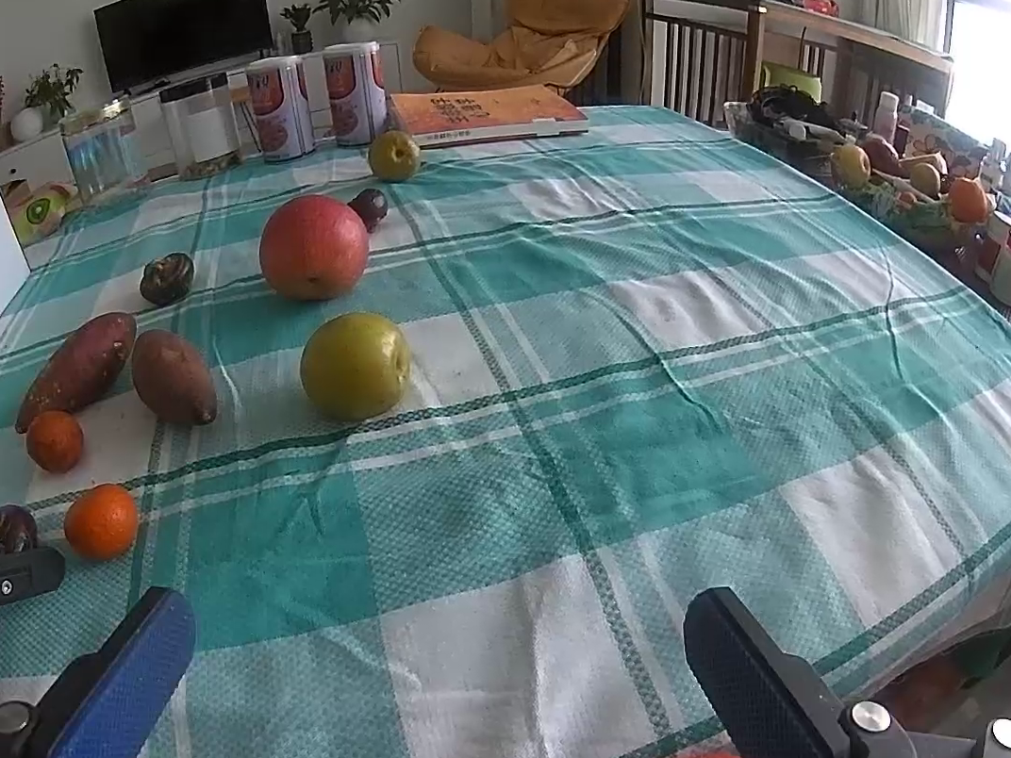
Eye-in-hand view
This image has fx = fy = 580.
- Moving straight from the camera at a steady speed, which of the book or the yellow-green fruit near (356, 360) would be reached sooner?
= the yellow-green fruit
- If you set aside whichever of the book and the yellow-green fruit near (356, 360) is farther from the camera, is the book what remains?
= no
